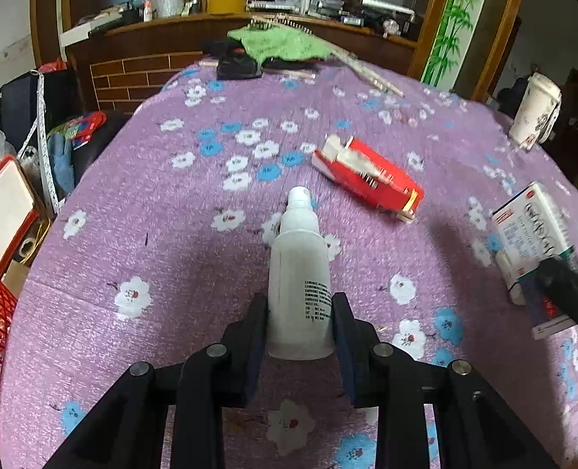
| the torn red box at [367, 180] vs the white spray bottle at [300, 273] farther | The torn red box |
| lens-to-point at [357, 249] distance | 16.4 centimeters |
| direct distance the point at [319, 237]–the torn red box at [367, 180] | 5.9 centimeters |
| depth of the purple flowered tablecloth at [175, 248] | 14.9 centimeters |
| farther from camera (the point at [197, 21] vs the point at [509, 307]) | The point at [197, 21] |
